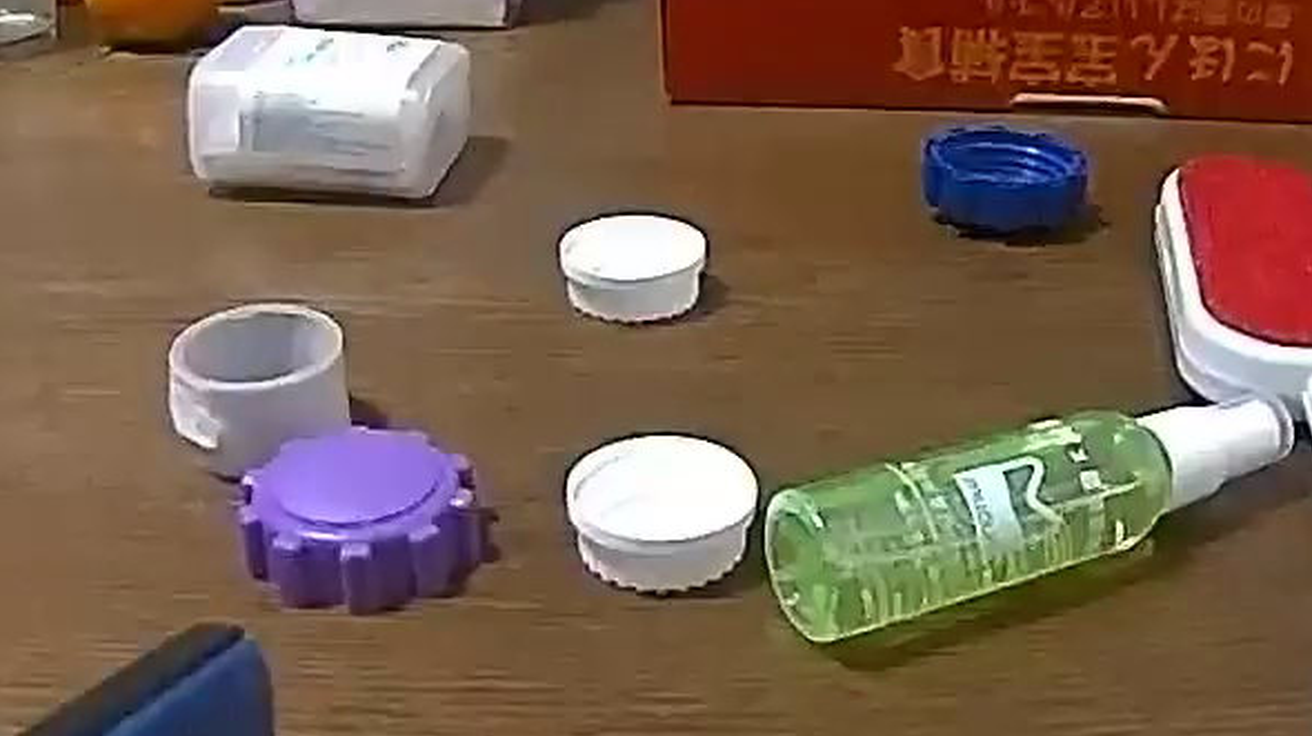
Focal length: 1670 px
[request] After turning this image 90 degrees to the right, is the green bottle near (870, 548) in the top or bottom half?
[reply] Bottom
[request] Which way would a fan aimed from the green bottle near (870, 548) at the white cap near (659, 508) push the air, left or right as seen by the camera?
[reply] Left
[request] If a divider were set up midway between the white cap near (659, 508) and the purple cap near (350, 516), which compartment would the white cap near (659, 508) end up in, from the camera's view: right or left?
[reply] Right
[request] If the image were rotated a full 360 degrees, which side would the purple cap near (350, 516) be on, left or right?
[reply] Left
